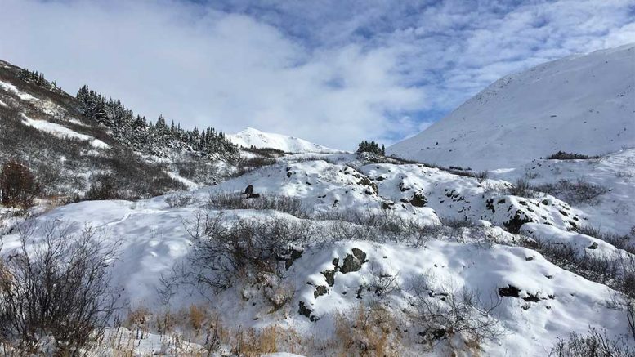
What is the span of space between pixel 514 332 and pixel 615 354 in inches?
53.5

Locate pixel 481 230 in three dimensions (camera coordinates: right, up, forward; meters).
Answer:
(4.83, -1.54, 10.44)

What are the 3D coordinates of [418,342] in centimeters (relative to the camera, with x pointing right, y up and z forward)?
(174, -282, 608)

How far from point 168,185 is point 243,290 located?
20767mm

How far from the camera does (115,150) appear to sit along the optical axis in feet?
104

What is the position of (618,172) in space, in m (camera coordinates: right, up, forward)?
(17.31, 0.33, 20.41)

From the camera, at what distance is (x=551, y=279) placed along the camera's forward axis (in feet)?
23.9

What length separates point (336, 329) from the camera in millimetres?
6234

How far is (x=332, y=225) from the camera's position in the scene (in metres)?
9.80

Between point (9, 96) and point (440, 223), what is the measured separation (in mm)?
37734

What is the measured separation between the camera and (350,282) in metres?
7.22

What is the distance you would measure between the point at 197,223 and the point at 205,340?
3.79 m

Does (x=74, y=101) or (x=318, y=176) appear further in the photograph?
(x=74, y=101)

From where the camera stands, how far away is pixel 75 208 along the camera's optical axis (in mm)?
10867

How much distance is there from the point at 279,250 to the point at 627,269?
28.4ft

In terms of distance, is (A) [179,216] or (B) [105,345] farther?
(A) [179,216]

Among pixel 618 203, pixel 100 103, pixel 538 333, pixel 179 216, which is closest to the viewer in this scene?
pixel 538 333

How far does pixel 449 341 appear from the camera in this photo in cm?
603

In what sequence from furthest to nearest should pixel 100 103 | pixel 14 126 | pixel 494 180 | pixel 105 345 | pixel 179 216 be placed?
pixel 100 103, pixel 14 126, pixel 494 180, pixel 179 216, pixel 105 345

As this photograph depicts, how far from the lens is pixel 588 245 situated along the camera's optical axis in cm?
1039

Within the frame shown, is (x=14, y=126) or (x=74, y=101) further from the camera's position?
(x=74, y=101)

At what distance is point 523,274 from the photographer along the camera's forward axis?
286 inches

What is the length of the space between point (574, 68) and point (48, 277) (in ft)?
214
